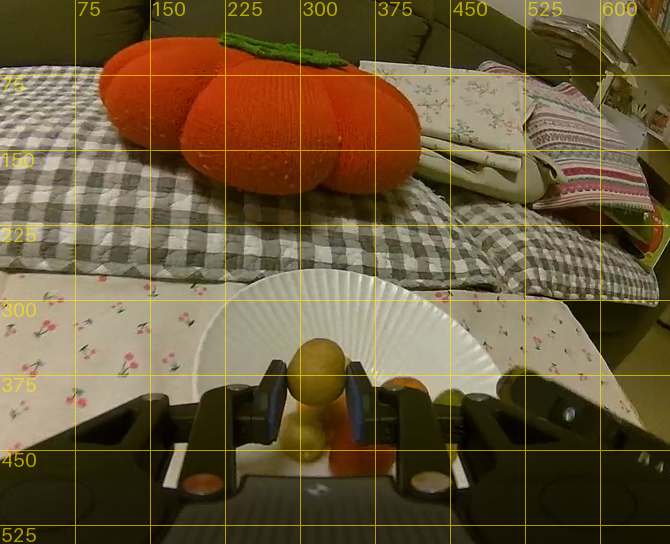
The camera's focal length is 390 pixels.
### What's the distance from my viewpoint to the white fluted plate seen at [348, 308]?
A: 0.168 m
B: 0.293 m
B

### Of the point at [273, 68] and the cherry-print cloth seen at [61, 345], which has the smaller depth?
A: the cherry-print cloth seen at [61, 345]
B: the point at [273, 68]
A

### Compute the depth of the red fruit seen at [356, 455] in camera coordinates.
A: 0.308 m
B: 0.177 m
B

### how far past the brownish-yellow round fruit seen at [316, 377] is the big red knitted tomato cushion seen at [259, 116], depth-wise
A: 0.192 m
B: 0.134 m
B

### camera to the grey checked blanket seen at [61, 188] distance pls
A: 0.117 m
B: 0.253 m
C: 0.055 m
B

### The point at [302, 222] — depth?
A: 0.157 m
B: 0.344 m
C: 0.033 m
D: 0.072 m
B

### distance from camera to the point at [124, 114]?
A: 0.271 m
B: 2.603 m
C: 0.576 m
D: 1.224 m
A

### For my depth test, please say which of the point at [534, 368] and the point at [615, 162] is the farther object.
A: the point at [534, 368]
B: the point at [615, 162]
B

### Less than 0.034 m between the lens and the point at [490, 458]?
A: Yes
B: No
B

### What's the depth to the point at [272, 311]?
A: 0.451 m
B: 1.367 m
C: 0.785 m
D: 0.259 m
D

